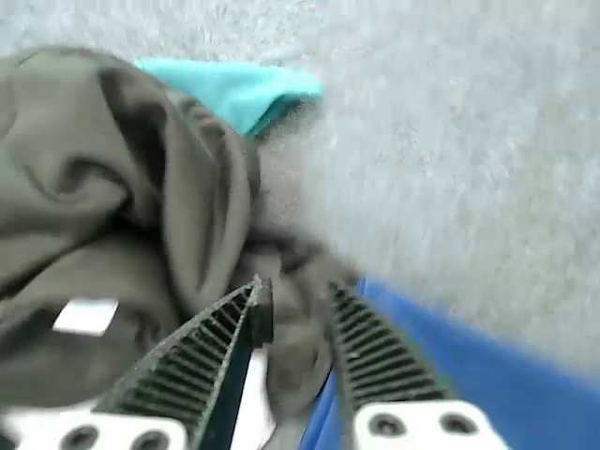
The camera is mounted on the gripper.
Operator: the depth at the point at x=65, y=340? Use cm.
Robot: 15.0
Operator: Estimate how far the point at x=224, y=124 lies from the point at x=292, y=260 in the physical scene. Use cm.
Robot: 7.3
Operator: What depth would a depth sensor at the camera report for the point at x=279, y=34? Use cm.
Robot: 25.8
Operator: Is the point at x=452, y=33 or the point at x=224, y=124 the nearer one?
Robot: point at x=224, y=124
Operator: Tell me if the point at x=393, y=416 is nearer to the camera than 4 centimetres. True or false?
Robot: False.
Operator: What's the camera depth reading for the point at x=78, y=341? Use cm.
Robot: 15.0
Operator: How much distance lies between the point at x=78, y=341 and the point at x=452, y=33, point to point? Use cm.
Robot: 25.4
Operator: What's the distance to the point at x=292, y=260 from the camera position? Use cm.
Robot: 21.2
